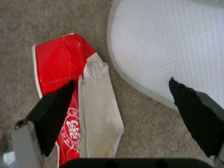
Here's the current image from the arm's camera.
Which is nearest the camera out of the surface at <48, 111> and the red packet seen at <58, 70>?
surface at <48, 111>
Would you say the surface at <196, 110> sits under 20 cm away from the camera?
yep
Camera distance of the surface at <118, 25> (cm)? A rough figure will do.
13
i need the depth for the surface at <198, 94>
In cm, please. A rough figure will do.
9
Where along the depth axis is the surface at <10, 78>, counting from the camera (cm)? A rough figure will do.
17
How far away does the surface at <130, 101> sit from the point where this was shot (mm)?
155
